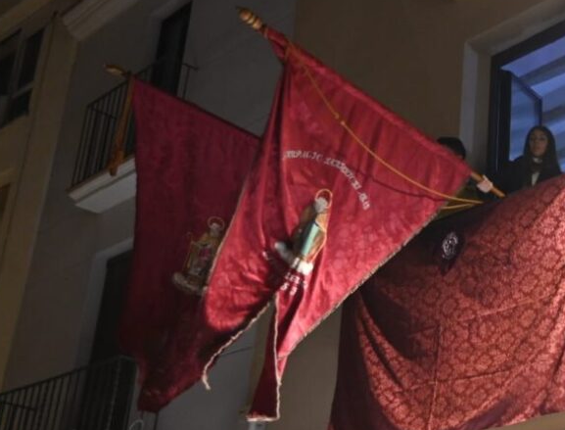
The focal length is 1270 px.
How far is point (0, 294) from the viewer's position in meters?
14.3

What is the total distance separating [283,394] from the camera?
376 inches

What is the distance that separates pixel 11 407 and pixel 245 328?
5.32 m

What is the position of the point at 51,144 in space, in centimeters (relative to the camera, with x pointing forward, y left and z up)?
(1466, 266, 81)

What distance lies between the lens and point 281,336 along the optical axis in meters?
7.33

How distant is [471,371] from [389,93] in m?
3.00

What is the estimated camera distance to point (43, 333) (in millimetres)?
13039

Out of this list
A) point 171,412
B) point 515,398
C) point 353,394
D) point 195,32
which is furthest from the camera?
point 195,32

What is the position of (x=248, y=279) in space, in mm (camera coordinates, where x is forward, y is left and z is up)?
(7348, 198, -374)

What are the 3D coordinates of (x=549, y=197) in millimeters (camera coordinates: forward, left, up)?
(7538, -1596, 105)

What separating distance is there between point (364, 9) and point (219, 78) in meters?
2.00

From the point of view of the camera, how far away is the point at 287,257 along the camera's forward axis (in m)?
7.33

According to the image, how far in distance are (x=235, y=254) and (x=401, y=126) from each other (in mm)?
1341

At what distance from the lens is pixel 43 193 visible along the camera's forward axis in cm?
1432

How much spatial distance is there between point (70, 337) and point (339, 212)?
563 centimetres

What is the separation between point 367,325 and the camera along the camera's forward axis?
863cm

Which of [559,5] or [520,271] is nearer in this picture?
[520,271]

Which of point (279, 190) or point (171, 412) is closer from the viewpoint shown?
point (279, 190)

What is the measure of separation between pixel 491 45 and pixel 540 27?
44cm

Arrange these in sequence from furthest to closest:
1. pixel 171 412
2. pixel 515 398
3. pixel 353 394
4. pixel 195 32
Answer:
pixel 195 32 > pixel 171 412 > pixel 353 394 > pixel 515 398

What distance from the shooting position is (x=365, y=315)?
342 inches

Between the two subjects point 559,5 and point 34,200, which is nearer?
point 559,5

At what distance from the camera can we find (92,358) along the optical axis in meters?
12.4
